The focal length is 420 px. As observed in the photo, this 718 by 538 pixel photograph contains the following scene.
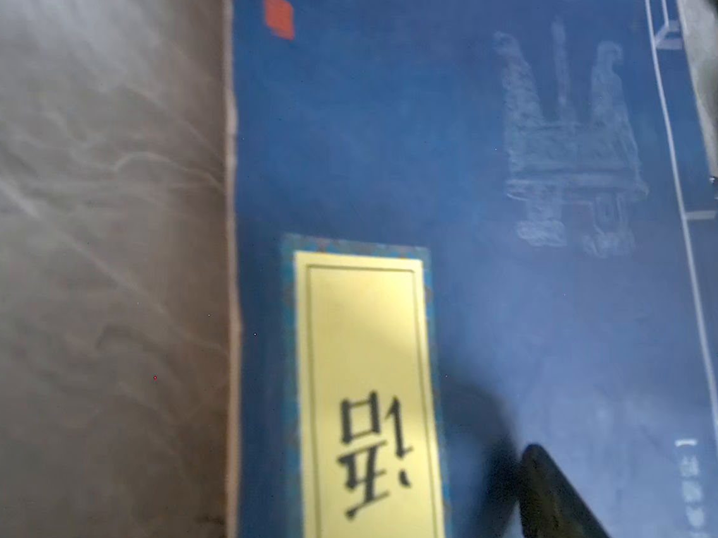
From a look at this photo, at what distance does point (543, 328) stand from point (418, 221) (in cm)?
4.0

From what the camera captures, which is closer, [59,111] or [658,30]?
[59,111]

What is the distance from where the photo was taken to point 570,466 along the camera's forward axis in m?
0.097

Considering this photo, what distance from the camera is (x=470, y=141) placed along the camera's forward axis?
0.322 feet

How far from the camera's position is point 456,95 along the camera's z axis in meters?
0.099

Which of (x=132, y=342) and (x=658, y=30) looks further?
(x=658, y=30)

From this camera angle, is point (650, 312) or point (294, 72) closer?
point (294, 72)

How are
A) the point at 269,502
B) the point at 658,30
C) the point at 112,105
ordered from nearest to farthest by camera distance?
the point at 269,502 → the point at 112,105 → the point at 658,30

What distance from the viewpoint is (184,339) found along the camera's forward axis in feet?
0.312

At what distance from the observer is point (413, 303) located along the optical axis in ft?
0.275

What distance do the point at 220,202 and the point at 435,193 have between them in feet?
0.156

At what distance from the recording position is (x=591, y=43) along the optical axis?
115 millimetres

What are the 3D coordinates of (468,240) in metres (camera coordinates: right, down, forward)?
(0.025, -0.006, 0.093)

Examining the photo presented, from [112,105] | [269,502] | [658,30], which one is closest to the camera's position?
[269,502]

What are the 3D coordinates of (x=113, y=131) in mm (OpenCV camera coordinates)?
(-47, -26, 89)

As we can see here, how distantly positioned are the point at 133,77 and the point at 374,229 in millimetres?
57

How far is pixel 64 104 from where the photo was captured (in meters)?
0.086

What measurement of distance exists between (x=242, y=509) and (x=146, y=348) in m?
0.039

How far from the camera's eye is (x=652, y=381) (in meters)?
0.104

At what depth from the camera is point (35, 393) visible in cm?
8.4

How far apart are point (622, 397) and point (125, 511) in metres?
0.111

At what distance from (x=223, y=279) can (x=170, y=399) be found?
0.079ft

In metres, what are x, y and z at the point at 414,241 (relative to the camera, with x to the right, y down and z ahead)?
(0.012, -0.006, 0.087)
